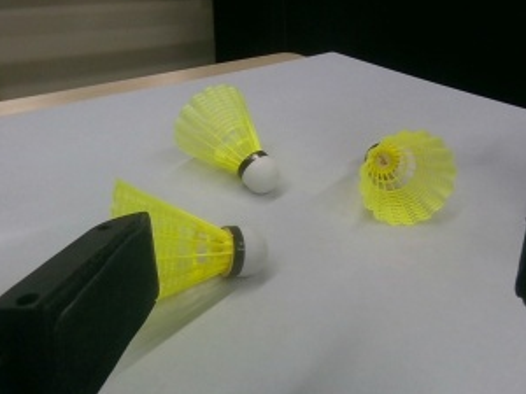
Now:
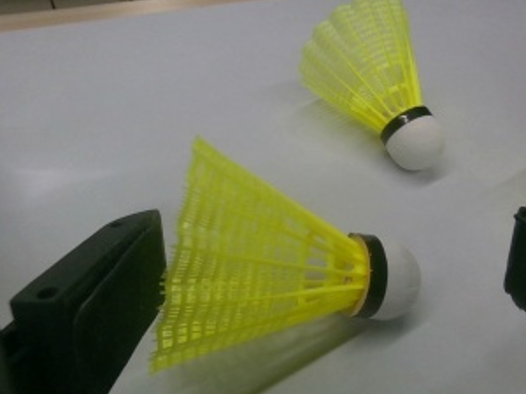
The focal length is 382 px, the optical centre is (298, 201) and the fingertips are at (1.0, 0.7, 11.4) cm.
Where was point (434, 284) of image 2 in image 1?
[280, 253]
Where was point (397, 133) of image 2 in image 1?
[247, 170]
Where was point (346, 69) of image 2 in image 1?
[207, 134]
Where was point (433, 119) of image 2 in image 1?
[269, 157]
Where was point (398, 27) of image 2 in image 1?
[237, 103]
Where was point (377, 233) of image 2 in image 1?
[238, 224]
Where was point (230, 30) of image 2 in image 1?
[111, 116]
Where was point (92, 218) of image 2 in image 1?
[30, 259]
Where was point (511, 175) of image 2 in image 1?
[327, 187]
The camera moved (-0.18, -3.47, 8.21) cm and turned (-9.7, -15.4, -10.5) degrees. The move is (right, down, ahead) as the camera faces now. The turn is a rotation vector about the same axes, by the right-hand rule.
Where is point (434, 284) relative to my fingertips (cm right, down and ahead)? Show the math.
Match in image 1: (280, 253)
Lens distortion: small
Without the rotation = (280, 253) rotated by (9.7, 15.4, 10.5) degrees = (380, 194)
Disparity in y = 194 - 284 = -90 px
Pixels from centre = 194 - 201 = -7 px
Depth = (focal length * move down - pixels from centre * move ahead) / disparity = (382 * (-3.47) - (-7) * 8.21) / (-90) = (-1325.54 - (-57.47)) / (-90) = -1268.07 / (-90) = 14.1 cm
Right of the camera = (x - centre x) * depth / focal length = (434 - 298) * 14.1 / 382 = 5.0 cm
Down from the camera = (y - centre y) * depth / focal length = (284 - 201) * 14.1 / 382 = 3.1 cm
From the fingertips = (right, down, depth) - fingertips = (5.0, 3.1, 14.1) - (1.0, 0.7, 11.4) = (4.0, 2.4, 2.7) cm
Is that point where the fingertips would close? no
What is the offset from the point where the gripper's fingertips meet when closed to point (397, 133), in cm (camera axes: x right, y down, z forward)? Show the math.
Match in image 1: (247, 170)
Lens distortion: small
Without the rotation = (247, 170) rotated by (9.7, 15.4, 10.5) degrees = (363, 104)
Disparity in x = 363 - 397 = -34 px
Pixels from centre = 363 - 298 = 65 px
Depth = (focal length * move right - pixels from centre * move ahead) / disparity = (382 * (-0.18) - 65 * 8.21) / (-34) = (-68.76 - 533.65) / (-34) = -602.41 / (-34) = 17.7 cm
Right of the camera = (x - centre x) * depth / focal length = (397 - 298) * 17.7 / 382 = 4.6 cm
Down from the camera = (y - centre y) * depth / focal length = (133 - 201) * 17.7 / 382 = -3.2 cm
From the fingertips = (right, down, depth) - fingertips = (4.6, -3.2, 17.7) - (1.0, 0.7, 11.4) = (3.6, -3.9, 6.3) cm
Is that point where the fingertips would close? no
